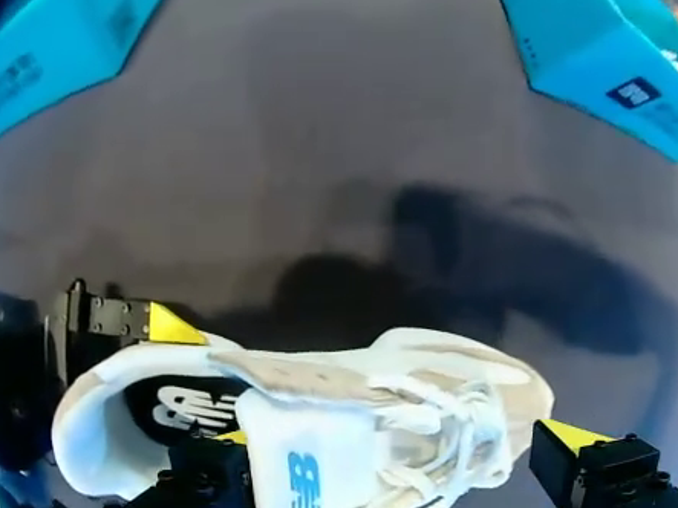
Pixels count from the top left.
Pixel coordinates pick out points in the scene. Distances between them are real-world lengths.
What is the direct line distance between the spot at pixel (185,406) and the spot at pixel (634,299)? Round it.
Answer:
That's roughly 43 centimetres.
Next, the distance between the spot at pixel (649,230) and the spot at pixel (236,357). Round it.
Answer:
approx 46 centimetres
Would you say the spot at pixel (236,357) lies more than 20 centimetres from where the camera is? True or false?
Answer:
False
